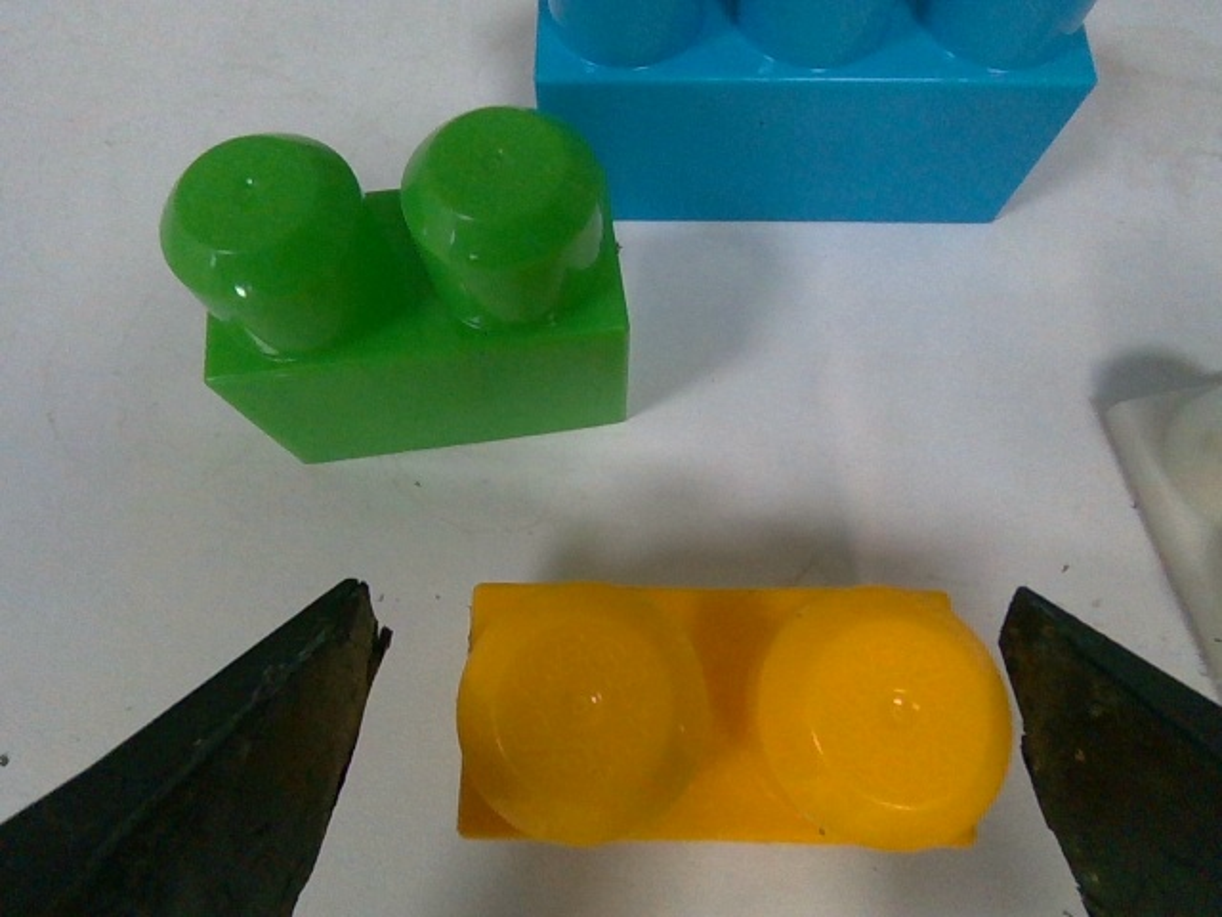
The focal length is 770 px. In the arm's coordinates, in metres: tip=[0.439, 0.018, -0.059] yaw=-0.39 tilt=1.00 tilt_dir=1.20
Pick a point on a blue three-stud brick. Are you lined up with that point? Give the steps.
Blue three-stud brick: pixel (820, 96)
Spot straight below the gripper: (686, 607)
Error right in the picture ~ 0.024 m
Error up in the picture ~ 0.088 m
Picture right, in the arm's axes = (cos(yaw), sin(yaw)) = (cos(-0.39), sin(-0.39)) = (0.925, -0.380)
Picture up, in the arm's axes = (-sin(yaw), cos(yaw)) = (0.380, 0.925)
Move = error right * picture right + error up * picture up = 0.024 * (0.925, -0.380) + 0.088 * (0.380, 0.925) = (0.056, 0.072) m
Target = tip + move = (0.439, 0.018) + (0.056, 0.072) = (0.495, 0.090) m
Length of the move = sqrt(0.056**2 + 0.072**2) = 0.091 m
Lined up (within 0.02 m)? 0.091 >= 0.02, so no
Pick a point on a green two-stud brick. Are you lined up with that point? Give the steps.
Green two-stud brick: pixel (413, 287)
Spot straight below the gripper: (686, 607)
Error right in the picture ~ -0.040 m
Error up in the picture ~ 0.044 m
Picture right, in the arm's axes = (cos(yaw), sin(yaw)) = (cos(-0.39), sin(-0.39)) = (0.925, -0.380)
Picture up, in the arm's axes = (-sin(yaw), cos(yaw)) = (0.380, 0.925)
Move = error right * picture right + error up * picture up = -0.040 * (0.925, -0.380) + 0.044 * (0.380, 0.925) = (-0.020, 0.056) m
Target = tip + move = (0.439, 0.018) + (-0.020, 0.056) = (0.419, 0.074) m
Length of the move = sqrt((-0.020)**2 + 0.056**2) = 0.059 m
Lined up (within 0.02 m)? 0.059 >= 0.02, so no
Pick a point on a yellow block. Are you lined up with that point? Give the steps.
Yellow block: pixel (726, 719)
Spot straight below the gripper: (686, 607)
Error right in the picture ~ 0.003 m
Error up in the picture ~ -0.015 m
Picture right, in the arm's axes = (cos(yaw), sin(yaw)) = (cos(-0.39), sin(-0.39)) = (0.925, -0.380)
Picture up, in the arm's axes = (-sin(yaw), cos(yaw)) = (0.380, 0.925)
Move = error right * picture right + error up * picture up = 0.003 * (0.925, -0.380) + (-0.015) * (0.380, 0.925) = (-0.003, -0.015) m
Target = tip + move = (0.439, 0.018) + (-0.003, -0.015) = (0.436, 0.003) m
Length of the move = sqrt((-0.003)**2 + (-0.015)**2) = 0.015 m
Lined up (within 0.02 m)? 0.015 < 0.02, so yes
